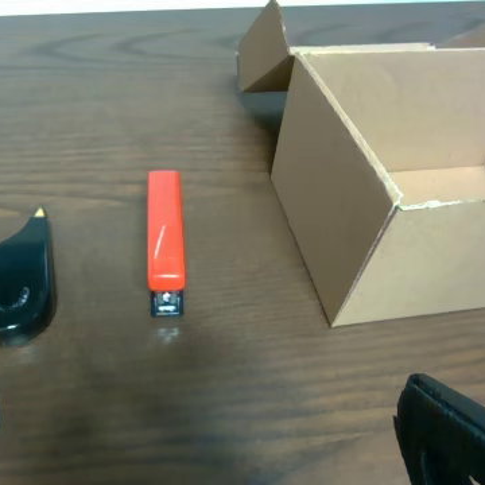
**my fingertips and the black tape dispenser at x=8, y=302: how far apart?**
~16.8 centimeters

